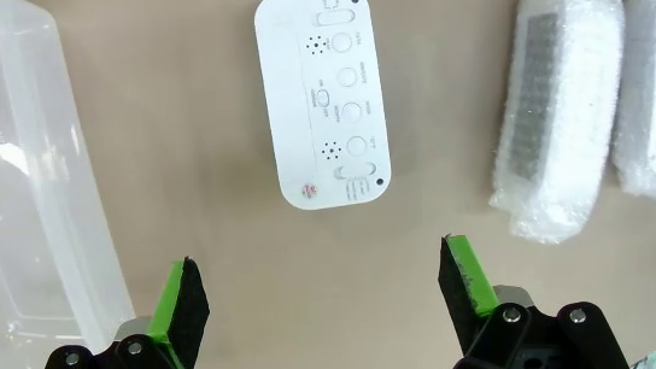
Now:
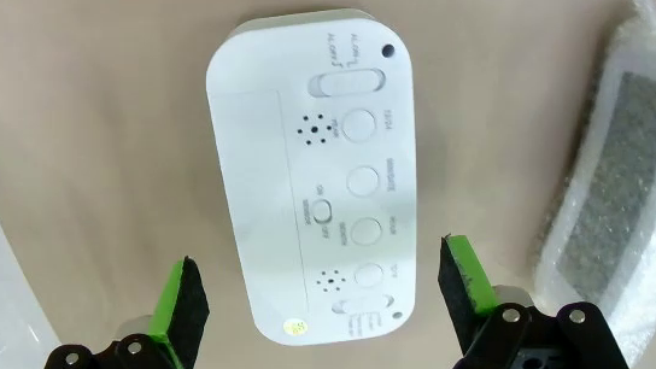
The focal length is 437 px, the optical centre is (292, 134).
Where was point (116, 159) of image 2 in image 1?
[187, 96]
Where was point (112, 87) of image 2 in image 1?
[188, 46]
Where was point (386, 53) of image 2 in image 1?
[354, 1]
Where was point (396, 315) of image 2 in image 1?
[378, 181]
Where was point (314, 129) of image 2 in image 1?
[315, 45]
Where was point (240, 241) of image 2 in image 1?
[272, 121]
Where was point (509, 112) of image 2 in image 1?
[451, 57]
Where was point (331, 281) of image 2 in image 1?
[331, 150]
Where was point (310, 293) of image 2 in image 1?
[318, 160]
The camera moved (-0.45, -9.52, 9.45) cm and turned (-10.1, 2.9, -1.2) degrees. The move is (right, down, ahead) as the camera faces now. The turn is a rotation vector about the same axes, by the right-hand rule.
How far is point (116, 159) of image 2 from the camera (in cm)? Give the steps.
Same point in image 1: (187, 96)
Lens distortion: too large to triangulate
Depth by eye ≈ 20.1 cm
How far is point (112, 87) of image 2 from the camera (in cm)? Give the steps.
Same point in image 1: (188, 46)
Lens distortion: too large to triangulate
Depth by eye ≈ 19.0 cm
